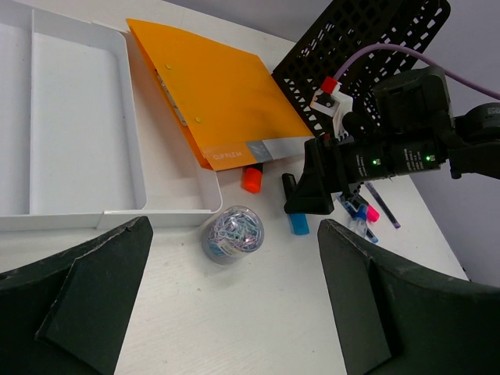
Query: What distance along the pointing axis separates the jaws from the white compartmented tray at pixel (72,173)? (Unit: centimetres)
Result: Looks like 13.7 centimetres.
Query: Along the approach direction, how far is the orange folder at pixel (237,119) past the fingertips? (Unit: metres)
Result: The orange folder at pixel (237,119): 0.284 metres.
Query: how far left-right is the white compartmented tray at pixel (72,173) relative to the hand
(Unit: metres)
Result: About 0.180 metres to the left.
